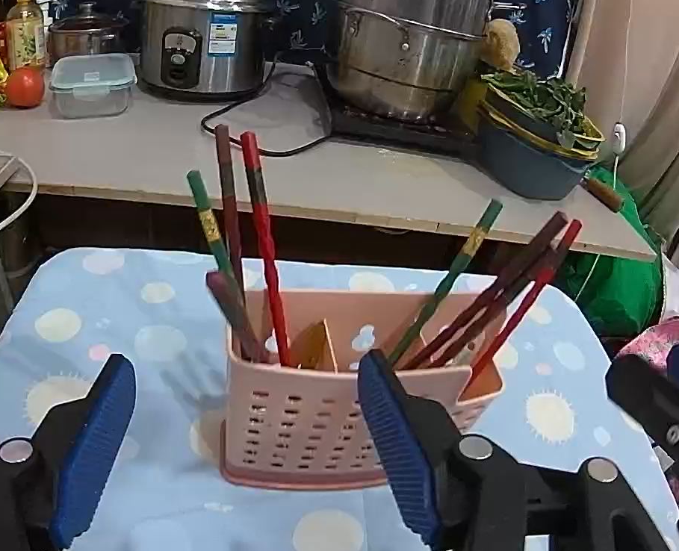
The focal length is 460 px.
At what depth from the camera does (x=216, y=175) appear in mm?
577

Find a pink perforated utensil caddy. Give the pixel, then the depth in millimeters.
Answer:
(317, 418), 261 millimeters

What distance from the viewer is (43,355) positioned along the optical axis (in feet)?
1.143

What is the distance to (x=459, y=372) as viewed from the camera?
0.251 meters

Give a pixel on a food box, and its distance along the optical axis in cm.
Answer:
[92,86], 59.5 cm

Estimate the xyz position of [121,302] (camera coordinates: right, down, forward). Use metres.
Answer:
(-0.217, 0.029, 0.424)

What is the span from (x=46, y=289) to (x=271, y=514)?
12.65 inches

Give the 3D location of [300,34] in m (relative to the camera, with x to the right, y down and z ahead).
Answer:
(-0.073, -0.569, 0.984)

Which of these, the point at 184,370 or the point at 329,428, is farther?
the point at 184,370

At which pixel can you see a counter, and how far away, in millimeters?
(317,179), 622 millimeters

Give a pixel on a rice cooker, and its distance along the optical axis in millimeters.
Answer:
[205,37], 665 millimeters

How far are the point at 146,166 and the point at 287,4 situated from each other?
614mm

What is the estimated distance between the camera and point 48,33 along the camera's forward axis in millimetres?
727

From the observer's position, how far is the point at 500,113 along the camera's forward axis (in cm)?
69.9

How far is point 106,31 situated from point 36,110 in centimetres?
25.9

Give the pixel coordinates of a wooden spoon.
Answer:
(310,347)

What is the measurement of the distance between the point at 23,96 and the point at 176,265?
482 millimetres

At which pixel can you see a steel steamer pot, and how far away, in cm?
(407, 30), 62.7 cm

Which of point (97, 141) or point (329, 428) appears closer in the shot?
point (329, 428)

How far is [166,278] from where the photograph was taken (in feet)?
1.524

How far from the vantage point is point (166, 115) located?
2.272ft

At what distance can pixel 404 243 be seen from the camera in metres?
0.667

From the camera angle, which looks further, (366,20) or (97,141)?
(366,20)
